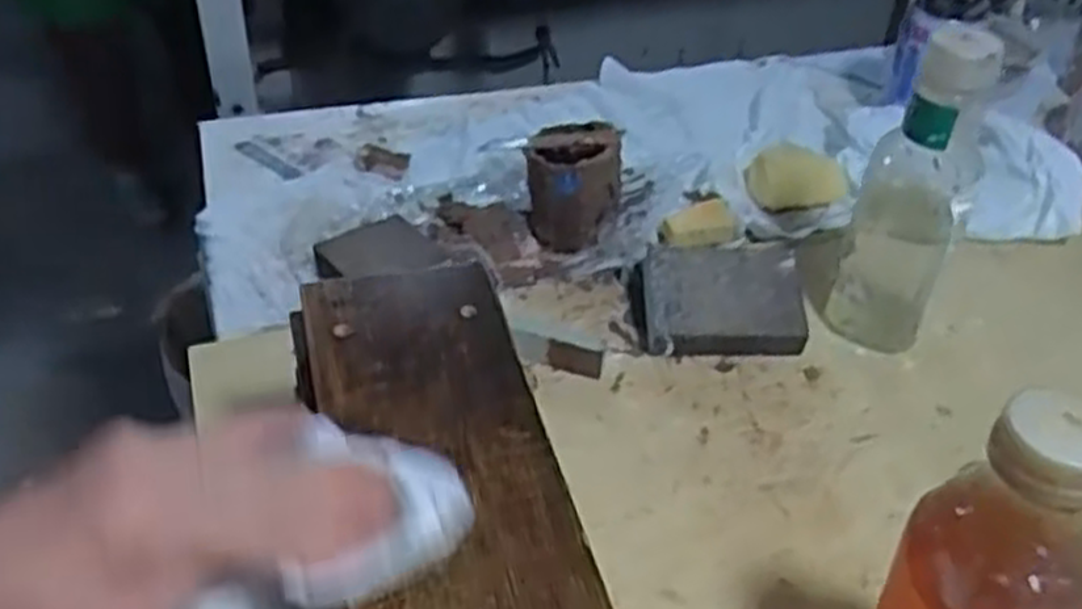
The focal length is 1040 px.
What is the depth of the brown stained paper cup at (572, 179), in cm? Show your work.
Edges: (572, 124), (572, 252)
True span: about 9.1 cm
Span in the image = 252 - 124 = 128 px
Distance from the camera = focal length * true span / span in the image = 1040 * 9.1 / 128 = 73.9 cm
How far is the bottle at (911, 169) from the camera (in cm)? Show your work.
Edges: (981, 29), (854, 342)
True span: about 20.1 cm
Span in the image = sqrt((981 - 854)^2 + (342 - 29)^2) = 338 px
Distance from the camera = focal length * true span / span in the image = 1040 * 20.1 / 338 = 61.8 cm
